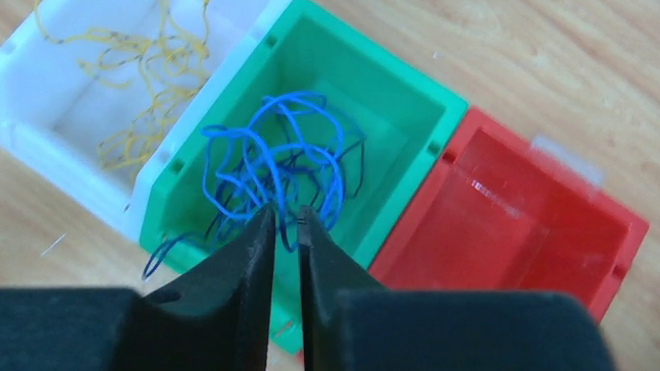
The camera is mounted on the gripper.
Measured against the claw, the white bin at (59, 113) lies left.
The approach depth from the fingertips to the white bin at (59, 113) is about 14.5 centimetres.
